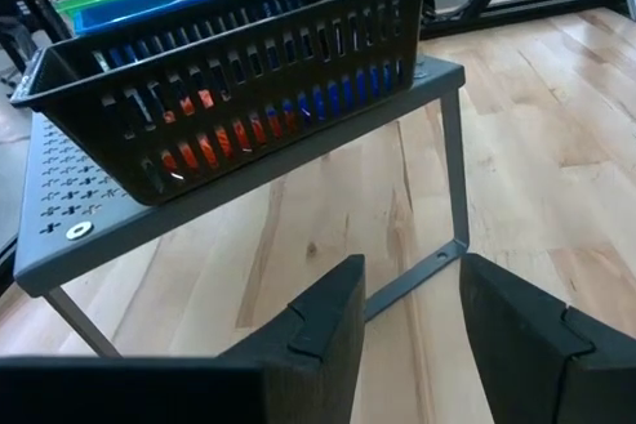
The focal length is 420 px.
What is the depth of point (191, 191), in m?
0.167
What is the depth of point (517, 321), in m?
0.072
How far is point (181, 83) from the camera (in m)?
0.143
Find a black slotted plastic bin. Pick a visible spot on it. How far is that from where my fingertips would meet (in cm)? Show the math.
Where the fingertips would meet: at (415, 269), depth: about 11.0 cm
Black slotted plastic bin: at (185, 93), depth: about 14.8 cm
Ahead = object depth - fingertip depth = 14.8 - 11.0 = 3.8 cm
Right of the fingertips: about -7.8 cm
Down from the fingertips: about -5.6 cm
Distance = sqrt(ahead^2 + right^2 + down^2) = sqrt(3.8^2 + (-7.8)^2 + (-5.6)^2) = 10.3 cm
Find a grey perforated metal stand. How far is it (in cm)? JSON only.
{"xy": [84, 223], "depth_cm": 16.1}
